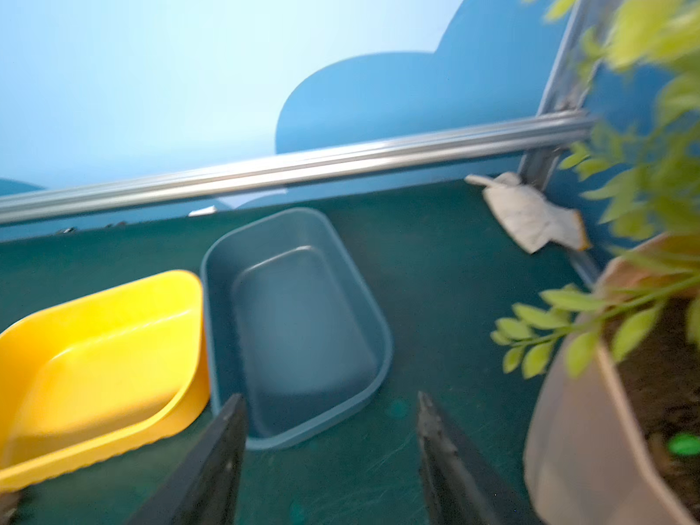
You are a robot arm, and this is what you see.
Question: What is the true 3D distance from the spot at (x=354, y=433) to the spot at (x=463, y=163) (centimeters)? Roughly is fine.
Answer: 41 cm

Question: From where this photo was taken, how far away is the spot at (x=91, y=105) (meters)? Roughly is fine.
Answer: 0.38 m

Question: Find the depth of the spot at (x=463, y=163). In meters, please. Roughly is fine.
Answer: 0.50 m

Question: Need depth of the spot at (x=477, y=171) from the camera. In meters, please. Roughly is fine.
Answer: 0.51 m

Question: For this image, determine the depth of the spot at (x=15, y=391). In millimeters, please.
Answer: 308 mm

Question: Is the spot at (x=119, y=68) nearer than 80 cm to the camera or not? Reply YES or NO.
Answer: YES

